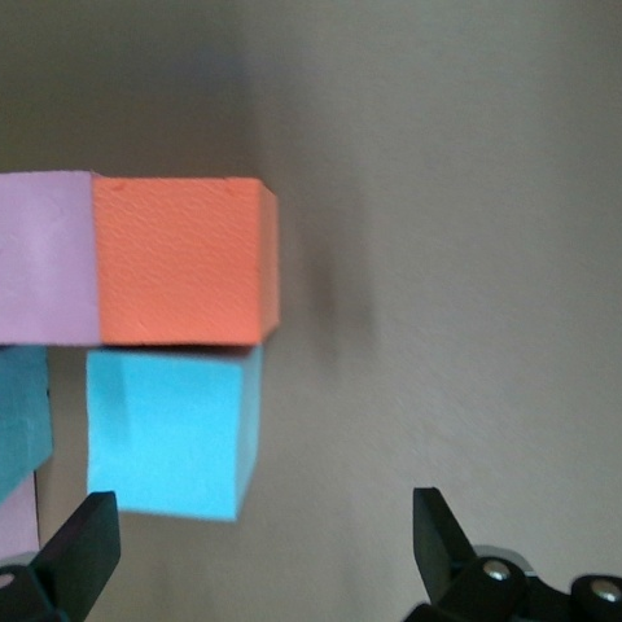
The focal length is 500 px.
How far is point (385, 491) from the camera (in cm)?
24.7
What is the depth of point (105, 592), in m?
0.26
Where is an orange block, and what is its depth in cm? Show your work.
Pixel: (188, 266)
Edge pixels: (186, 179), (186, 342)
Span in the image = 342 - 179 = 163 px
True span ≈ 5.7 cm
Distance = focal length * true span / span in the image = 500 * 5.7 / 163 = 17.5 cm
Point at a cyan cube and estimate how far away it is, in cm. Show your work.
Pixel: (174, 414)
Edge pixels: (174, 350), (174, 515)
Span in the image = 515 - 350 = 165 px
True span ≈ 6.3 cm
Distance = focal length * true span / span in the image = 500 * 6.3 / 165 = 19.1 cm
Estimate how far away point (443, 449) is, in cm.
24.3
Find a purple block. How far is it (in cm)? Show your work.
Pixel: (16, 232)
Edge pixels: (11, 173), (20, 342)
Span in the image = sqrt((20 - 11)^2 + (342 - 173)^2) = 169 px
True span ≈ 6.1 cm
Distance = focal length * true span / span in the image = 500 * 6.1 / 169 = 18.0 cm
